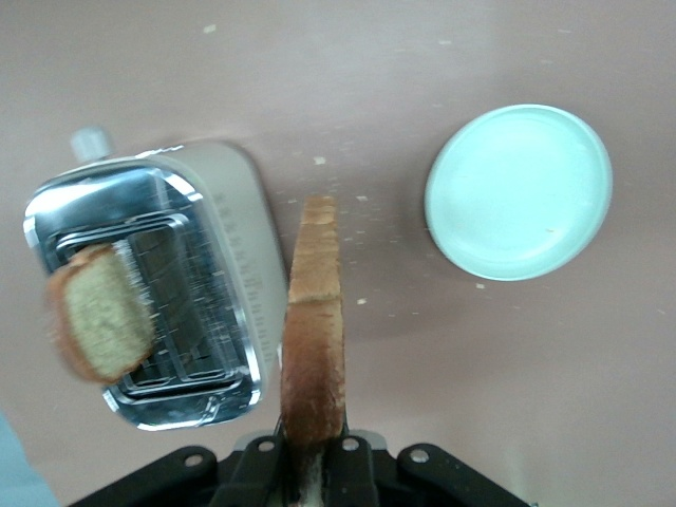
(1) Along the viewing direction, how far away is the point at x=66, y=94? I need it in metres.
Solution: Approximately 0.45 metres.
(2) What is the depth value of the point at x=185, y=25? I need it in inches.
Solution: The camera is 17 inches from the point at x=185, y=25.
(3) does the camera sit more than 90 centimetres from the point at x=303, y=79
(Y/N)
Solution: N
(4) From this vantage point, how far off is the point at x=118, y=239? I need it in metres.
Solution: The depth is 0.32 metres.
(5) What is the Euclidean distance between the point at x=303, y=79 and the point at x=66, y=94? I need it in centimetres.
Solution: Roughly 27 centimetres.
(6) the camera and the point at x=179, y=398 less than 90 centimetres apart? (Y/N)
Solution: Y
